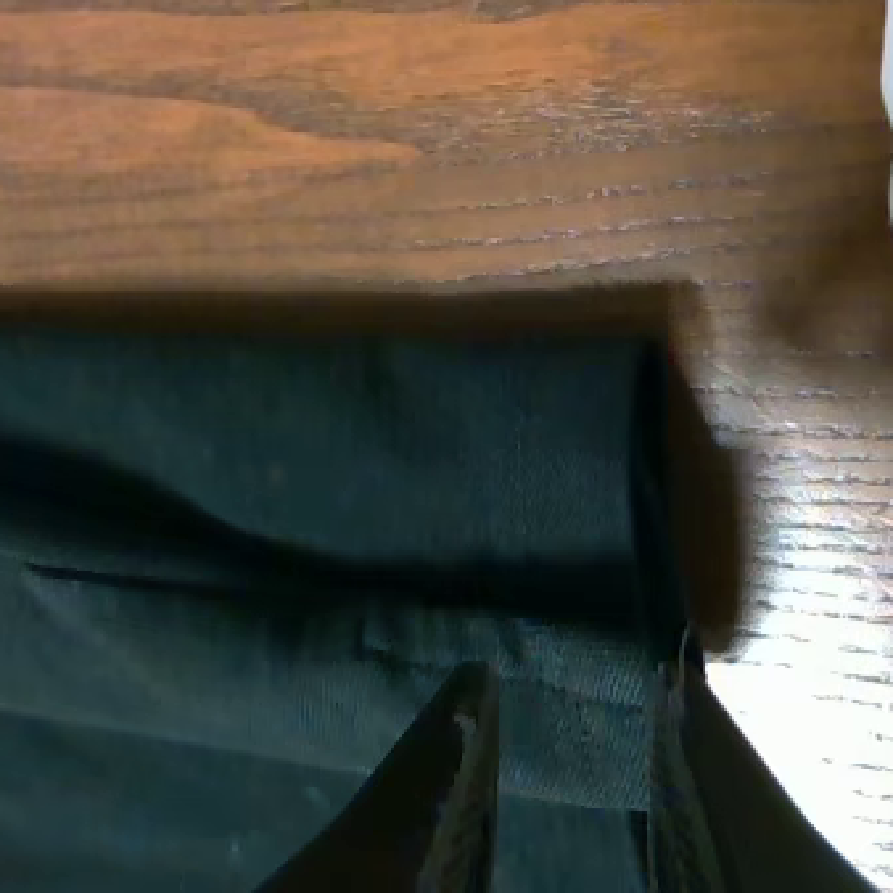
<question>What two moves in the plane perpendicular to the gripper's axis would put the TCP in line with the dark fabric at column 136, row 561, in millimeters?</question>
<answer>It's 92 mm left and 30 mm down.</answer>
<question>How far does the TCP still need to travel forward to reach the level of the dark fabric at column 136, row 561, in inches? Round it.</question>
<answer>3 in more.</answer>
